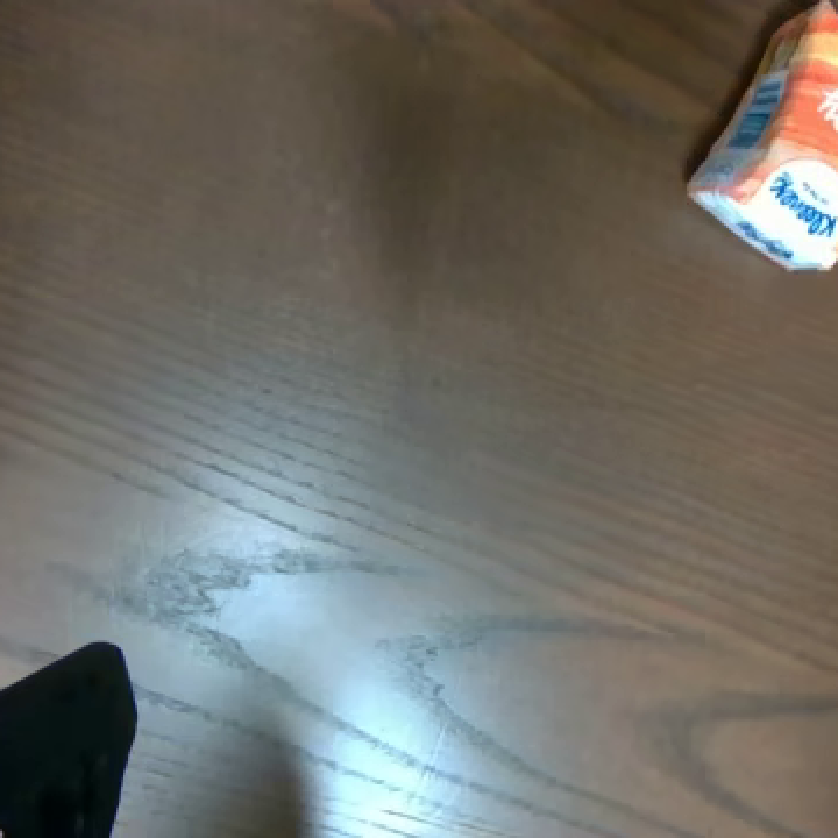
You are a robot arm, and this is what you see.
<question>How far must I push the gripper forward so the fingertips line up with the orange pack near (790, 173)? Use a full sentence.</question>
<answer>In the pointing direction, the distance still to close between the jaws and the orange pack near (790, 173) is 186 mm.</answer>
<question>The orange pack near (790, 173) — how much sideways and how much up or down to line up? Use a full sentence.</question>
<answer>The planar move that aligns the end effector with the orange pack near (790, 173) is 100 mm right and 37 mm up.</answer>
